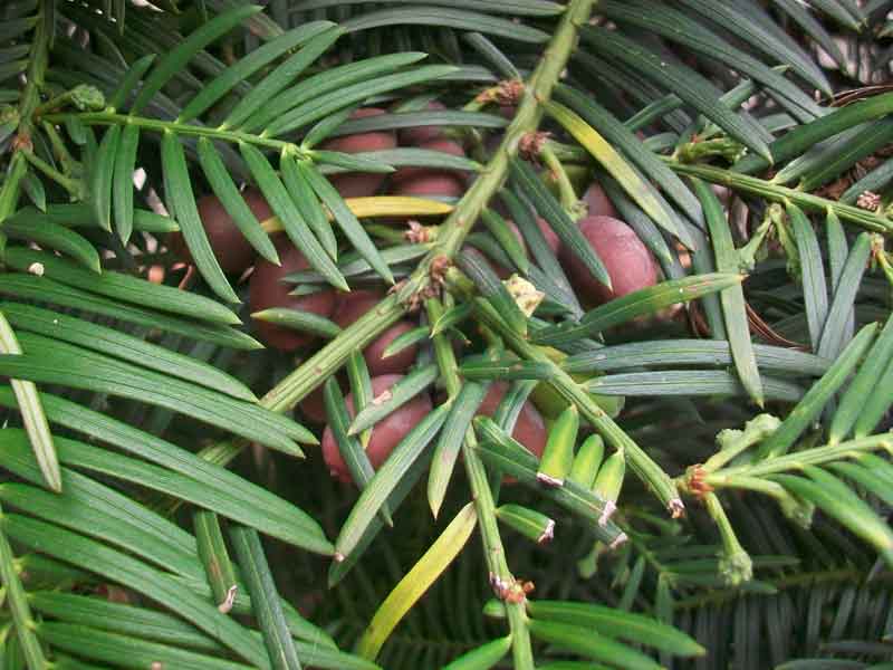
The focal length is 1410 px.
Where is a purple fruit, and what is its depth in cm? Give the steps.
Location: (224, 232)
Endpoints: (182, 259), (267, 204)
Apparent size = √((267 - 182)² + (259 - 204)²) = 101 px
Actual size ≈ 2.0 cm
Depth = focal length · actual size / apparent size = 1410 · 2.0 / 101 = 27.9 cm
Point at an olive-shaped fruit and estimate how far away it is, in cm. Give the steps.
Location: (280, 296)
Endpoints: (278, 236), (291, 351)
Apparent size = √((291 - 278)² + (351 - 236)²) = 116 px
Actual size ≈ 2.3 cm
Depth = focal length · actual size / apparent size = 1410 · 2.3 / 116 = 28.0 cm
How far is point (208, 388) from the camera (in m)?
0.250
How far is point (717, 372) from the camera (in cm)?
26.1
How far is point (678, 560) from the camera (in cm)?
33.7
